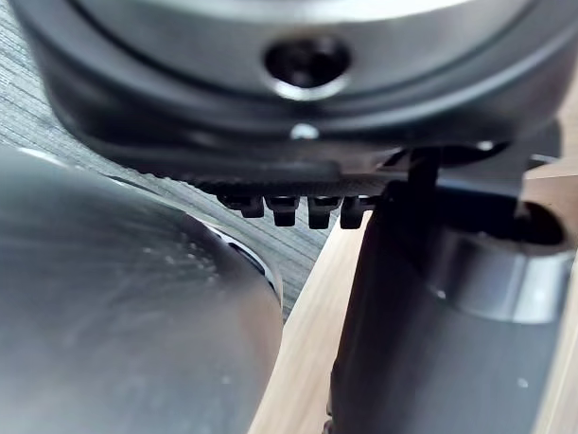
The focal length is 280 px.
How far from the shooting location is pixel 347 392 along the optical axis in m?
0.059

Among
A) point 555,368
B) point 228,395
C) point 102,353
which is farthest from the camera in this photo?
point 555,368

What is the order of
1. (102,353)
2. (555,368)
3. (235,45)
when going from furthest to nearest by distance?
(555,368) → (102,353) → (235,45)

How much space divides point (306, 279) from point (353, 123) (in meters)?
0.651

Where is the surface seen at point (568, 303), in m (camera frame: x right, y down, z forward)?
(0.261, 0.081, 0.243)

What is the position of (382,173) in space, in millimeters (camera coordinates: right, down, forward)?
(22, -10, 65)

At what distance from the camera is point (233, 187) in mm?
90

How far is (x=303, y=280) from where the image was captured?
0.676 metres

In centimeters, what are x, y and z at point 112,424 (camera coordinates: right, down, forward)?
(-4.6, 5.4, 7.3)

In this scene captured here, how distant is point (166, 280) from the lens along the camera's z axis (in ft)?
0.344

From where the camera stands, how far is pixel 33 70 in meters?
0.468

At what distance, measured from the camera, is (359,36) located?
4.3 cm

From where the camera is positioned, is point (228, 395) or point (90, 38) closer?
point (90, 38)

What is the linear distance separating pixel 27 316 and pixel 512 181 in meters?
0.113

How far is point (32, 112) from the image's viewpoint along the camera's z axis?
0.471m

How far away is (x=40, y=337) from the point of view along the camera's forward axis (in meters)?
0.073

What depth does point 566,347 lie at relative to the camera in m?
0.238

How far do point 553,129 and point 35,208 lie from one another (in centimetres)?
13.5

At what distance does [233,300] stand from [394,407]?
0.275 ft

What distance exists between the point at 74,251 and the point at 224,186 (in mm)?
51

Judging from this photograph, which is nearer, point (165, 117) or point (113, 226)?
point (165, 117)

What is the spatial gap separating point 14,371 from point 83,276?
0.029 meters

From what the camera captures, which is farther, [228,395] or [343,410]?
[228,395]
